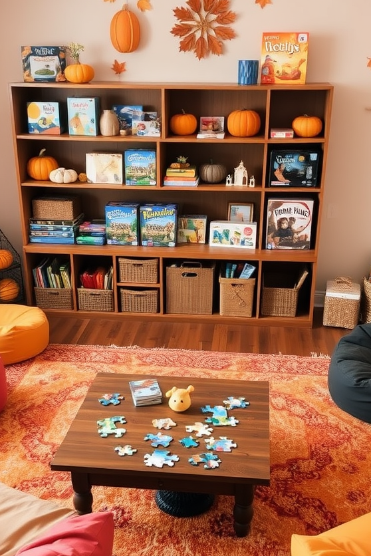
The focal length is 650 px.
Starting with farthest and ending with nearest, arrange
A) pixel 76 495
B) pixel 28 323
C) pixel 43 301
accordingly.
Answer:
1. pixel 43 301
2. pixel 28 323
3. pixel 76 495

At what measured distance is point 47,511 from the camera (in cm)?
246

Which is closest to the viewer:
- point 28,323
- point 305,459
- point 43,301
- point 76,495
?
point 76,495

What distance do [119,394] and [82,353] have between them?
1254 millimetres

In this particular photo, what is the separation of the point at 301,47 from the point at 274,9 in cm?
34

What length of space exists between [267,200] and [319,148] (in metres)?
0.52

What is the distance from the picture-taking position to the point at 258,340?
4490mm

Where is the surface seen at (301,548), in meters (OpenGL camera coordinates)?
(0.41, -0.96, -2.28)

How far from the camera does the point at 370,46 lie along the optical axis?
4462mm

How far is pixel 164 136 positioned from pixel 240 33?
0.85 meters

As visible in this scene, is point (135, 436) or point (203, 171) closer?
point (135, 436)

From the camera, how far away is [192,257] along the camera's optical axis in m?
4.57

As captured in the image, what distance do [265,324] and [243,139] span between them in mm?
1316

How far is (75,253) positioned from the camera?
4729 mm

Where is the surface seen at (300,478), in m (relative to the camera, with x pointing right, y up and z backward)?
(0.55, -0.95, -3.07)

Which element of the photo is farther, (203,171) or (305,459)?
(203,171)

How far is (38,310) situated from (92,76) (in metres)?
1.63

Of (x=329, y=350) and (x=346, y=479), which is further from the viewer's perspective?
(x=329, y=350)

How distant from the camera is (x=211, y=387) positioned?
10.3 ft

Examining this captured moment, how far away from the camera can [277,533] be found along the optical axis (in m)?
2.72

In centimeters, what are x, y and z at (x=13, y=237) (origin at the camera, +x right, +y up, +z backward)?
(-134, 31, -512)

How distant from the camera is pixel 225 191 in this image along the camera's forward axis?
462cm

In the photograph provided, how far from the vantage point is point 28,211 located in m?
4.86
